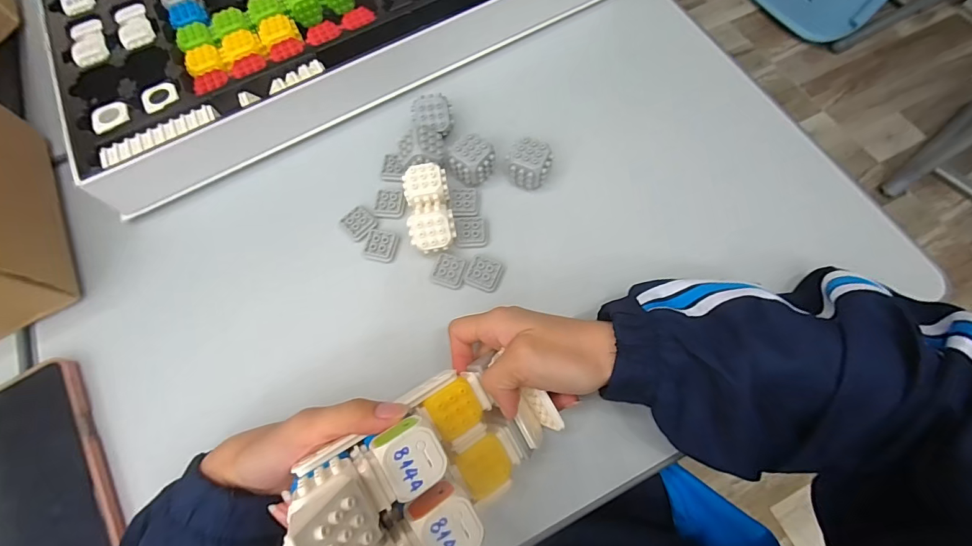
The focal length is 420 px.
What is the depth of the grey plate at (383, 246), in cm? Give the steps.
Edges: (364, 242), (397, 249)
True span: about 2.9 cm
Span in pixels = sqrt((397 - 364)^2 + (249 - 242)^2) = 34 px
Distance from the camera = focal length * true span / span in pixels = 420 * 2.9 / 34 = 35.8 cm
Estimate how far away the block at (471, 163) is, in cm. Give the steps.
Edges: (471, 134), (471, 186)
True span: about 4.6 cm
Span in pixels = 186 - 134 = 52 px
Distance from the camera = focal length * true span / span in pixels = 420 * 4.6 / 52 = 37.2 cm
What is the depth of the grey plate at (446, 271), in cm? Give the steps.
Edges: (431, 273), (463, 284)
True span: about 2.9 cm
Span in pixels = sqrt((463 - 431)^2 + (284 - 273)^2) = 34 px
Distance from the camera = focal length * true span / span in pixels = 420 * 2.9 / 34 = 35.8 cm
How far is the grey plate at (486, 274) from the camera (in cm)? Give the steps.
Edges: (467, 266), (501, 279)
True span: about 3.0 cm
Span in pixels = sqrt((501 - 467)^2 + (279 - 266)^2) = 36 px
Distance from the camera = focal length * true span / span in pixels = 420 * 3.0 / 36 = 35.0 cm
